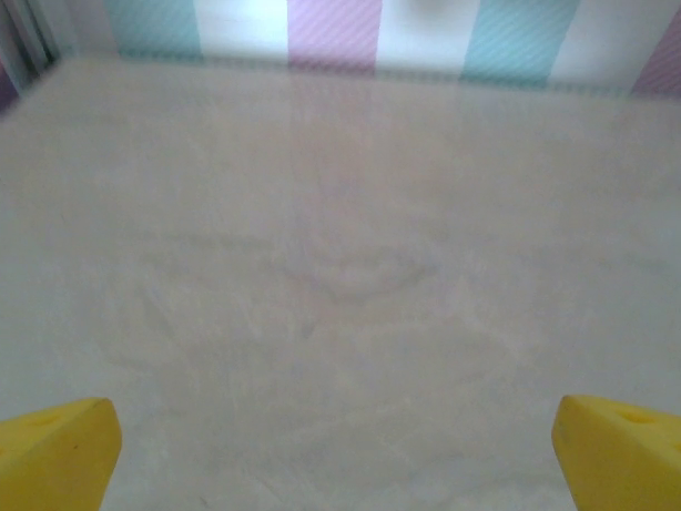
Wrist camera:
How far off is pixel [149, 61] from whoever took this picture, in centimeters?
40.9 cm.
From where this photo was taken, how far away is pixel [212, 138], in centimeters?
33.0 cm.
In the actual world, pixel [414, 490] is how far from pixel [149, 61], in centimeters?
42.2 cm.
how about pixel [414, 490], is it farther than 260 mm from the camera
No.
